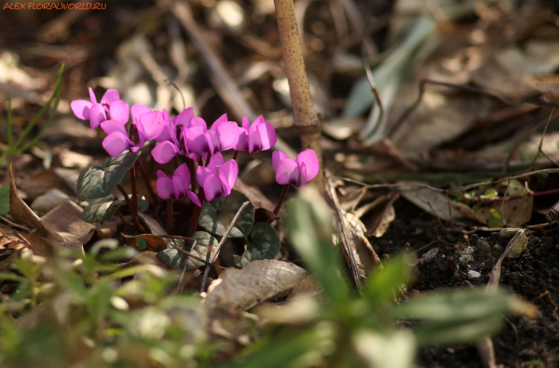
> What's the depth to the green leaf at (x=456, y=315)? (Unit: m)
~0.251 meters
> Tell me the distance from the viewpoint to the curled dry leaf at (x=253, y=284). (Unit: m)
~0.334 meters
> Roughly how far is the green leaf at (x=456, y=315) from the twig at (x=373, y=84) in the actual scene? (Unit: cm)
~23.2 centimeters
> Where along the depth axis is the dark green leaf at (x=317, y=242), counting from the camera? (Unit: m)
~0.266 meters
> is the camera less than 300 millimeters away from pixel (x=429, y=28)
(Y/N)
N
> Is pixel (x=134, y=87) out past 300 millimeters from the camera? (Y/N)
Y
